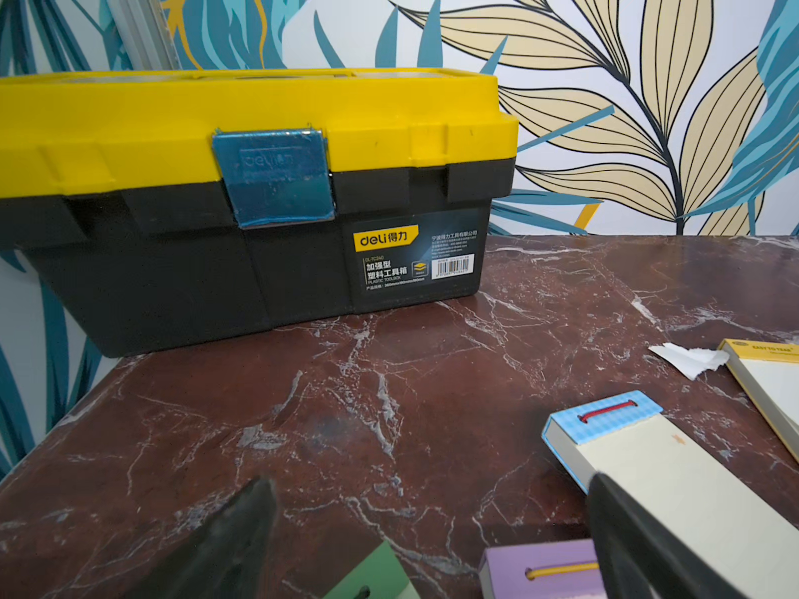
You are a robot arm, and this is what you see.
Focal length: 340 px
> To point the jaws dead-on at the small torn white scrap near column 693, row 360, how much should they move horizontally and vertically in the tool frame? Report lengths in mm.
218 mm right / 79 mm down
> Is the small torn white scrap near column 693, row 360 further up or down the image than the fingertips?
up
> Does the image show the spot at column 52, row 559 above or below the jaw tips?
below
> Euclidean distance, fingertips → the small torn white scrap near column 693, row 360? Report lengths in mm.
about 282 mm
